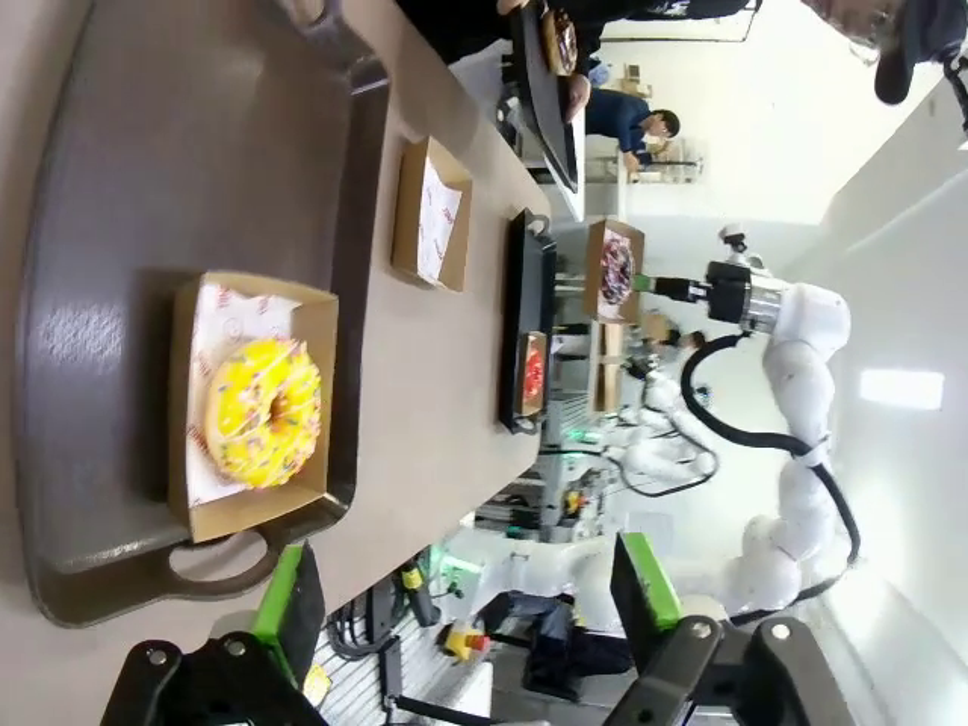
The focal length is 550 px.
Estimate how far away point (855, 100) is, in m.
3.083
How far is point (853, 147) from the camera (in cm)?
321.6
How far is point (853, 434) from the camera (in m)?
2.850
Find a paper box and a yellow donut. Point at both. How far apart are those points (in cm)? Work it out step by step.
Paper box: at (607, 230), depth ≈ 71.7 cm
Yellow donut: at (263, 407), depth ≈ 30.5 cm
Offset in the image plane ≈ 36.6 cm
Depth offset = 71.7 − 30.5 = 41.2 cm
Distance = √(offset in the image plane² + depth offset²) = √(36.6² + 41.2²) = 55.1 cm
